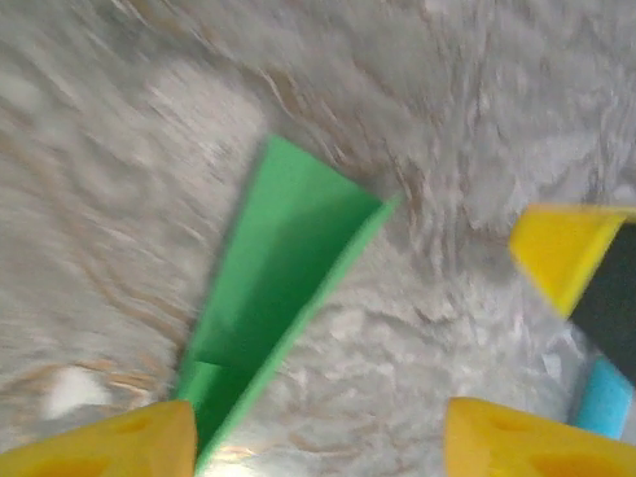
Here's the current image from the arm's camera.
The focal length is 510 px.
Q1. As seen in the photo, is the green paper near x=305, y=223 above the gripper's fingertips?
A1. yes

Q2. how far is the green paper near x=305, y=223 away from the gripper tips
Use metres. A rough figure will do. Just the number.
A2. 0.15

